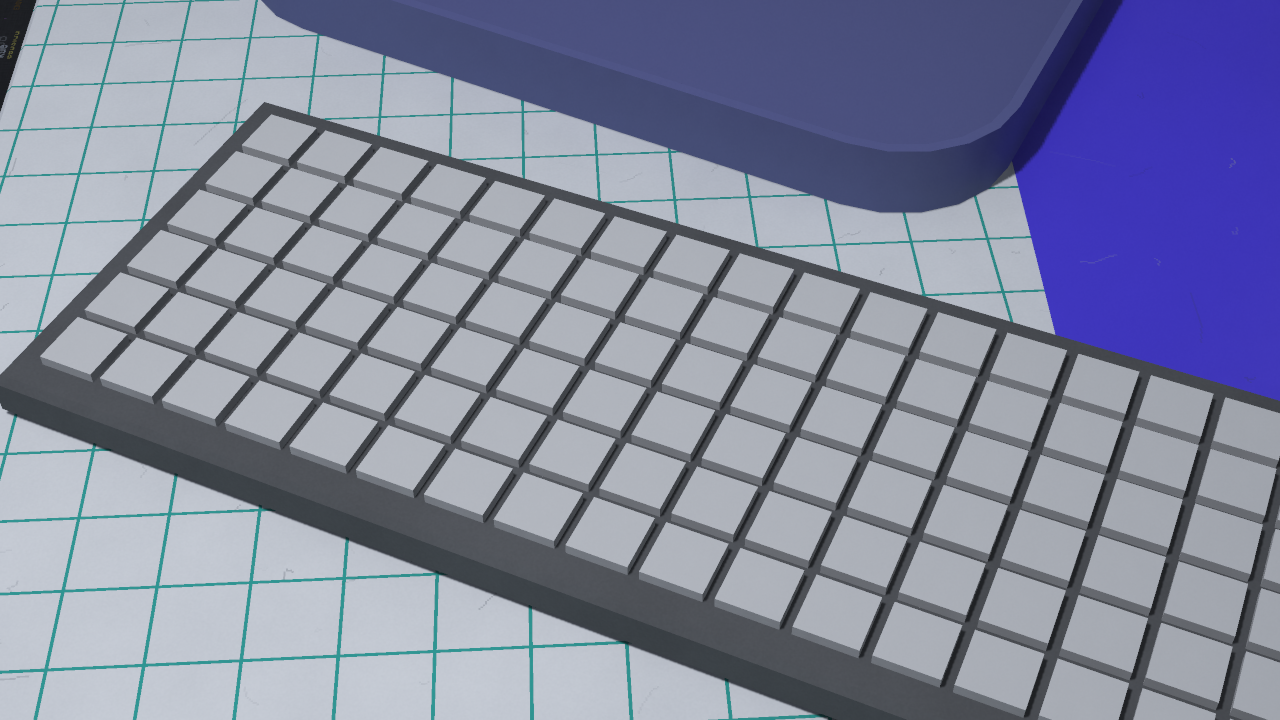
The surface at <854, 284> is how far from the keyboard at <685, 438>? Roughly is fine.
76 millimetres.
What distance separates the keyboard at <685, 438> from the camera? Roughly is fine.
428 millimetres.
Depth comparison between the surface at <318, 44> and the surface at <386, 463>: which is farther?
The surface at <318, 44>.
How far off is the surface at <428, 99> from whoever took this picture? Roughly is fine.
551 millimetres.
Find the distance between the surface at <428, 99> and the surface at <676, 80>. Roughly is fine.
80 millimetres.
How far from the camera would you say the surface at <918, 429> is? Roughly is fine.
430 millimetres.
